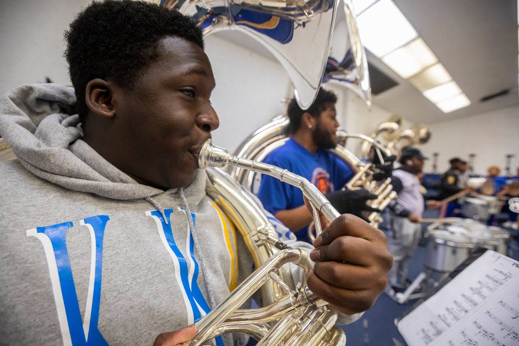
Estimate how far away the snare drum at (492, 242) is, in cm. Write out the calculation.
Edges: (470, 227), (509, 240)
Real span ≈ 28.3 cm
Span in the image = √((509 − 470)² + (240 − 227)²) = 41 px
Focal length ≈ 220 px
Depth = focal length × real span / span in the image = 220 × 28.3 / 41 = 151.9 cm
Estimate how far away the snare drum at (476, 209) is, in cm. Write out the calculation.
Edges: (460, 209), (488, 209)
Real span ≈ 36.1 cm
Span in the image = 488 − 460 = 28 px
Depth = focal length × real span / span in the image = 220 × 36.1 / 28 = 283.6 cm
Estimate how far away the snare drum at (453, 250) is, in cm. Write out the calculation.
Edges: (426, 247), (474, 247)
Real span ≈ 32.1 cm
Span in the image = 474 − 426 = 48 px
Depth = focal length × real span / span in the image = 220 × 32.1 / 48 = 147.1 cm
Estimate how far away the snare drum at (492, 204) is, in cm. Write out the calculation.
Edges: (478, 196), (500, 211)
Real span ≈ 33.7 cm
Span in the image = √((500 − 478)² + (211 − 196)²) = 27 px
Depth = focal length × real span / span in the image = 220 × 33.7 / 27 = 274.6 cm
